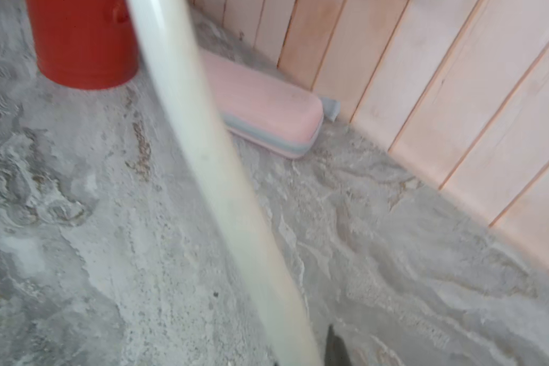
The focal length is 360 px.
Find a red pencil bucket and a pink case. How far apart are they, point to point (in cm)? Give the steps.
Red pencil bucket: pixel (84, 39), depth ~ 31.9 cm
Pink case: pixel (273, 112), depth ~ 35.3 cm
Gap across the image ~ 17.4 cm
Depth gap = 35.3 - 31.9 = 3.4 cm
Distance = sqrt(gap across the image**2 + depth gap**2) = sqrt(17.4**2 + 3.4**2) = 17.7 cm
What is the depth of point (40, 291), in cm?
22.1
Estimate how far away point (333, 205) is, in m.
0.343
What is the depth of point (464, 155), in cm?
41.5
